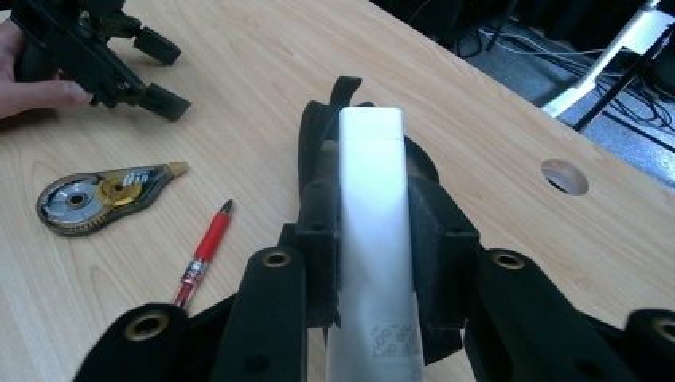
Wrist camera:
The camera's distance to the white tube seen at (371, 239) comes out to 10 cm.
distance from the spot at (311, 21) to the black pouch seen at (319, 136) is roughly 31 cm
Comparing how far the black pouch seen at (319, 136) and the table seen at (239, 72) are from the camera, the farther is the table.
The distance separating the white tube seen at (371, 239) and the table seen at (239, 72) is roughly 34 cm.
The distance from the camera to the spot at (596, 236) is 31 cm.
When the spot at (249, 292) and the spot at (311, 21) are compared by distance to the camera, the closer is the spot at (249, 292).
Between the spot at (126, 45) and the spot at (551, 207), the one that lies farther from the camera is the spot at (126, 45).
